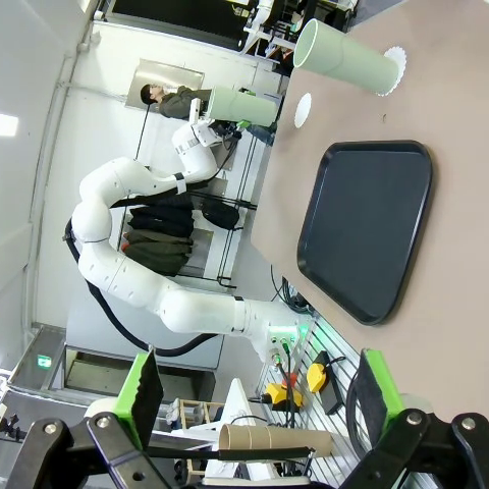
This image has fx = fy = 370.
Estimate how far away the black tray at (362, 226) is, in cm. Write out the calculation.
Physical size ≈ 26.4 cm
Edges: (339, 304), (385, 142)
Size in the image = √((385 − 339)² + (304 − 142)²) = 168 px
Distance from the camera = focal length × physical size ÷ size in the image = 370 × 26.4 ÷ 168 = 58.1 cm
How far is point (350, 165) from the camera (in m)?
0.635
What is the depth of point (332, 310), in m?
0.607
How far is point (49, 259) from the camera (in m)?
4.161
